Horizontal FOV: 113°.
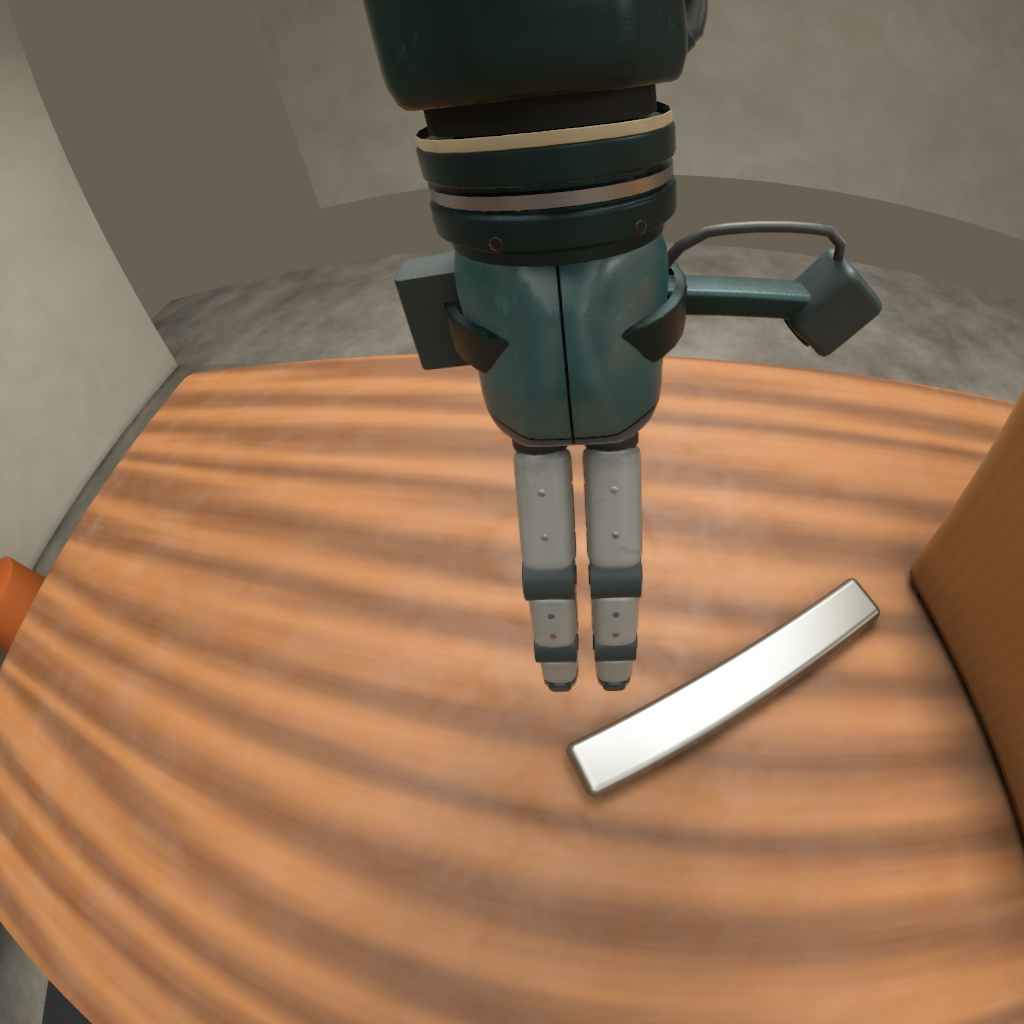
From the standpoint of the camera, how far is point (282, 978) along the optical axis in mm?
195

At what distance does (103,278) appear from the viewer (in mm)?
1777

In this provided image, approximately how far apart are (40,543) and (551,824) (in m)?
2.531

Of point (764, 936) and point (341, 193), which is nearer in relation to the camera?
point (764, 936)

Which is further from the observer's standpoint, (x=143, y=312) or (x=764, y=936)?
(x=143, y=312)

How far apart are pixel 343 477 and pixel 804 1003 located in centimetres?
50.1

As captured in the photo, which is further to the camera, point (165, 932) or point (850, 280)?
point (165, 932)

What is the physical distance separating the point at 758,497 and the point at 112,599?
0.574 metres

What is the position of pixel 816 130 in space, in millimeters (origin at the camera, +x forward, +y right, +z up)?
(2462, 2090, 2618)

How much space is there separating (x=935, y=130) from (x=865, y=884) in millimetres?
4420

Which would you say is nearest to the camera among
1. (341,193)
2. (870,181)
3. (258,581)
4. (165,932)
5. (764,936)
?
(764,936)

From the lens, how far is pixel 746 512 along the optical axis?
350 mm

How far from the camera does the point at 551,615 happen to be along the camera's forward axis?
0.152m

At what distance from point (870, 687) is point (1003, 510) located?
5.25 inches

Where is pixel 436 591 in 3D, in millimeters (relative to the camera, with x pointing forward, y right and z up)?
(350, -52, -54)

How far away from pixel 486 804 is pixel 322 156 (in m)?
4.646

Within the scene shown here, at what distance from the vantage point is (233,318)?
2.599 m

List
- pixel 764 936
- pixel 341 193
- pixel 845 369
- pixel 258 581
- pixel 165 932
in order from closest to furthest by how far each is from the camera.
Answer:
pixel 764 936 < pixel 165 932 < pixel 258 581 < pixel 845 369 < pixel 341 193

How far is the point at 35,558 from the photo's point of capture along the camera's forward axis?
1612mm

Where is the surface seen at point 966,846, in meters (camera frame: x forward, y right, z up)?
(0.176, 0.267, -0.197)

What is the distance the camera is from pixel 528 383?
11.4cm

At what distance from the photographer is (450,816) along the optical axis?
256 mm

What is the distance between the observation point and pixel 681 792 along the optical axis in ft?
0.803
